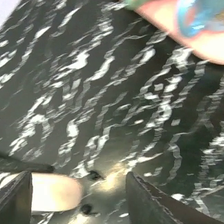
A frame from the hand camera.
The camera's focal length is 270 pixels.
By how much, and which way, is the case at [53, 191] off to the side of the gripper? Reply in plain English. Estimate: 1.5 centimeters to the left.
